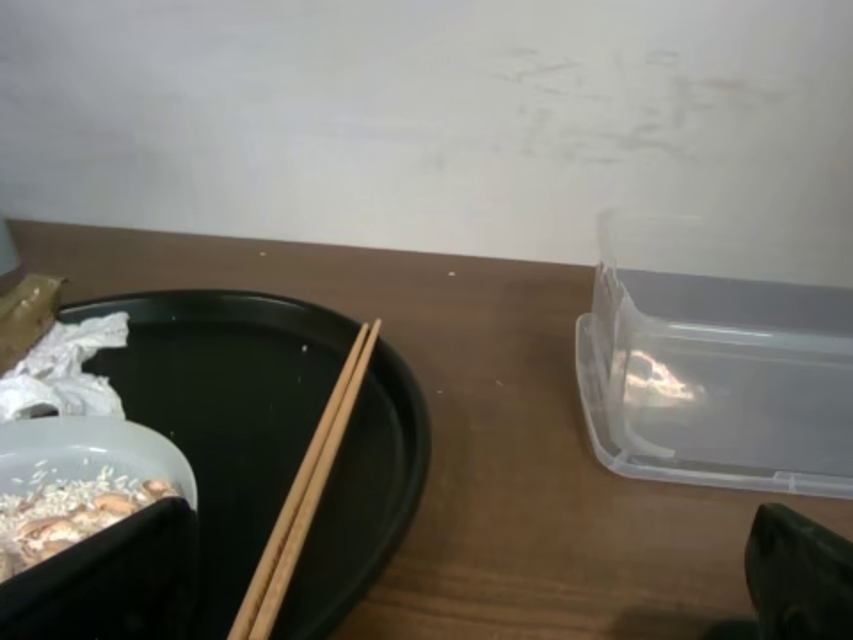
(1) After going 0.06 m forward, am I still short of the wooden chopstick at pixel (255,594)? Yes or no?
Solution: Yes.
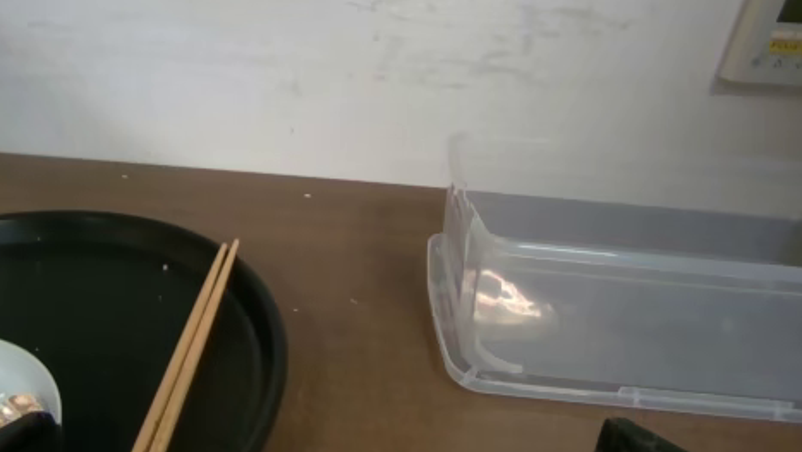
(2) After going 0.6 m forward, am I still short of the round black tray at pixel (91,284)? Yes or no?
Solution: No.
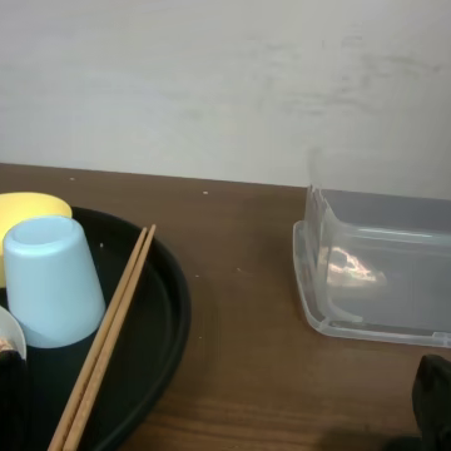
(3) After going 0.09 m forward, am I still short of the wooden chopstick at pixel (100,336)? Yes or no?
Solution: Yes.
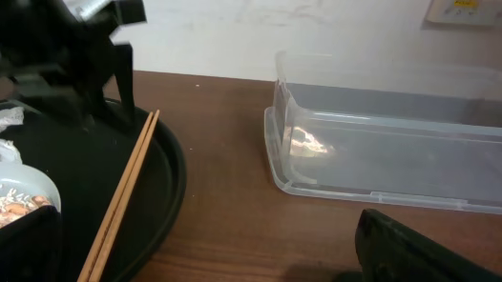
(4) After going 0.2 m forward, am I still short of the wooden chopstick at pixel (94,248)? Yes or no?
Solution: No.
